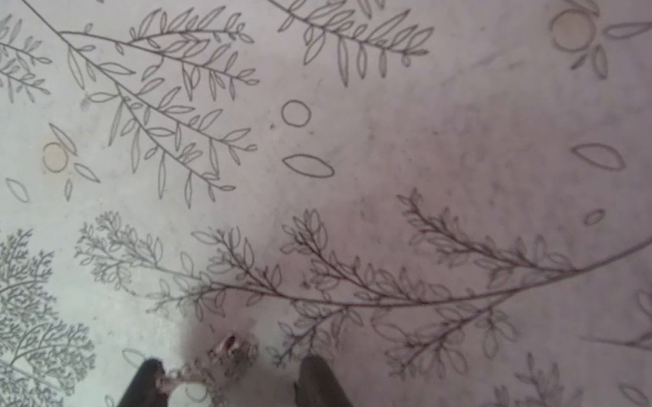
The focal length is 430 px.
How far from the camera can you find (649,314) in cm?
9.5

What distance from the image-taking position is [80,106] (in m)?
0.095

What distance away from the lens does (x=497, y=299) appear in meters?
0.097

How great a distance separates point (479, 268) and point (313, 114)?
4.3cm

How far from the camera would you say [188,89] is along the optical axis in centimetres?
9.3

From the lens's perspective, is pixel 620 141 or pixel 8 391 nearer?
pixel 620 141

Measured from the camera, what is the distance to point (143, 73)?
0.093 metres

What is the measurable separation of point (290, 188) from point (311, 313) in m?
0.026

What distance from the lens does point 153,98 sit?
9.4 centimetres

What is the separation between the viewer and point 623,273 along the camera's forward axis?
9.5 centimetres

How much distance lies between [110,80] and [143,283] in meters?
0.047

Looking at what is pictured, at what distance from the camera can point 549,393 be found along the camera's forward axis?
0.099m

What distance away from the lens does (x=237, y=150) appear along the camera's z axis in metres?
0.095

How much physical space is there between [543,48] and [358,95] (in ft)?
0.111

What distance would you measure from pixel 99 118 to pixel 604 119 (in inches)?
4.11

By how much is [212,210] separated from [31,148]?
0.171ft

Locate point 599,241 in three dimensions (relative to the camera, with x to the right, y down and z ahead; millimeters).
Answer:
(48, 5, 94)

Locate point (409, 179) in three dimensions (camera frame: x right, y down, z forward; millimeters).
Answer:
(16, -5, 94)

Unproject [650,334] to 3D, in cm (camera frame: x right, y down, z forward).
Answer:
(5.6, 2.1, 9.6)
